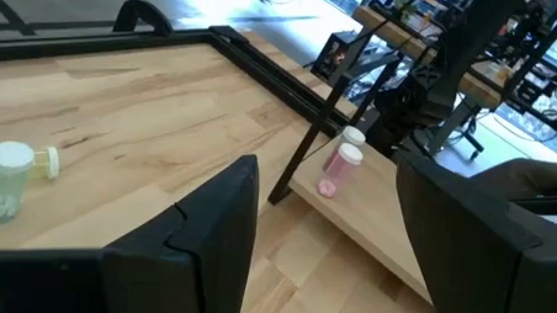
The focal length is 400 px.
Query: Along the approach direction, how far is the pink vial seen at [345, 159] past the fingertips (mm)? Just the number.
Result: 280
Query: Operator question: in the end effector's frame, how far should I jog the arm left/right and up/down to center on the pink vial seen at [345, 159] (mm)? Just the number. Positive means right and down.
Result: [+46, +146]
